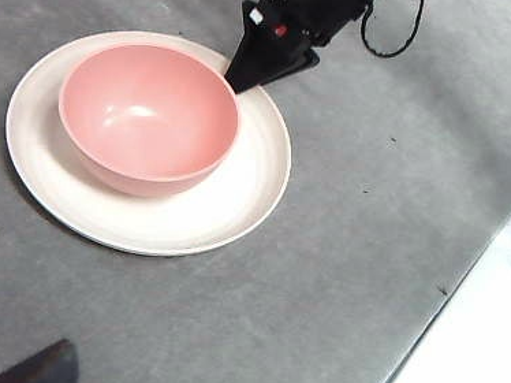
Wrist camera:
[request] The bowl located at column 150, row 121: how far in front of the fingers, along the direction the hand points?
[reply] 14.5 in
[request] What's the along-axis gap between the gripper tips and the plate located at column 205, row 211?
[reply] 12.6 in
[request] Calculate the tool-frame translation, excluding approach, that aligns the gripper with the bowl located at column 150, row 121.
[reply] Left by 4.9 in, down by 1.5 in
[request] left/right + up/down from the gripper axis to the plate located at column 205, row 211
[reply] Left by 3.0 in, down by 3.7 in
